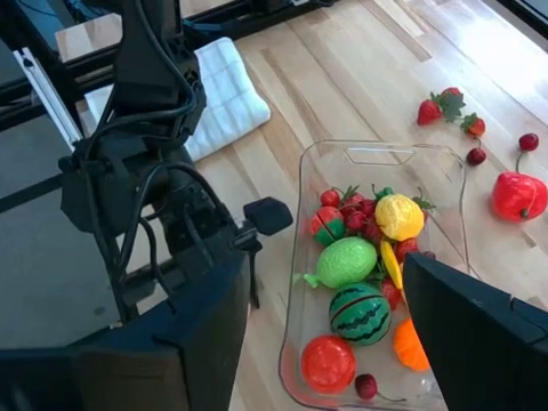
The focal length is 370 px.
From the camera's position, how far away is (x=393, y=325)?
0.393 m

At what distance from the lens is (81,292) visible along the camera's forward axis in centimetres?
137.5

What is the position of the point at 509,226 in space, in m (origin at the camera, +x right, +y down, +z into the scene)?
(0.291, 0.026, 0.435)

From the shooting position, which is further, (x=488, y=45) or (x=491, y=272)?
(x=488, y=45)

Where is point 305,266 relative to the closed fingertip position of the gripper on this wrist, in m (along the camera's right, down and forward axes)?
(0.020, 0.055, 0.334)

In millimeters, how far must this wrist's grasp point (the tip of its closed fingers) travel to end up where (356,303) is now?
262

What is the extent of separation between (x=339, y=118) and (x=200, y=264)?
318 mm

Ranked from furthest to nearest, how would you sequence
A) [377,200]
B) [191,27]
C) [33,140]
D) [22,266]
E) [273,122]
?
[33,140] > [22,266] > [191,27] > [273,122] > [377,200]

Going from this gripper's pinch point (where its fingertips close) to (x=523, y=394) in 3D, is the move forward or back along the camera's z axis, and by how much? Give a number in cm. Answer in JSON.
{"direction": "back", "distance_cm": 5.1}

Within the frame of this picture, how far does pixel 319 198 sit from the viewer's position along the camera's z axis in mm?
483

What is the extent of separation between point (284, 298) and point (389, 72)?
1.271 ft

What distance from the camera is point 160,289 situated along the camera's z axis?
444 mm

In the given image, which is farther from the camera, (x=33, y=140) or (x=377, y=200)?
(x=33, y=140)

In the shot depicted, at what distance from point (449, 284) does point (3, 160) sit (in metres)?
2.059

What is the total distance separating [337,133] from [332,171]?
6.6 centimetres

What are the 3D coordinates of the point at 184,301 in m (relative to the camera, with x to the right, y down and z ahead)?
(-0.018, 0.019, 0.075)

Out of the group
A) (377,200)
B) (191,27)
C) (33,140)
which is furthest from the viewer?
(33,140)

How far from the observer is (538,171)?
465 millimetres

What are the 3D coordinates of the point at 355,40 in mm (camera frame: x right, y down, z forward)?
(138, -278, 615)

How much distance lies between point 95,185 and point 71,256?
4.365 ft

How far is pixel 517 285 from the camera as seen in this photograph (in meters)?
0.402

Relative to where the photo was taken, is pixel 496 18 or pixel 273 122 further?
pixel 496 18

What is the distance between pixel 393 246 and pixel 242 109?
0.276 meters

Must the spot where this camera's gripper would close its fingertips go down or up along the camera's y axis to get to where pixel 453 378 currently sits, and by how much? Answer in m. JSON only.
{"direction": "down", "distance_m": 0.020}

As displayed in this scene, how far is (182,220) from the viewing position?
0.344 meters

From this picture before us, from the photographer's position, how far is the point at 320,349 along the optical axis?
354 millimetres

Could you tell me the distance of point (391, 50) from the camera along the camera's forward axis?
59.5cm
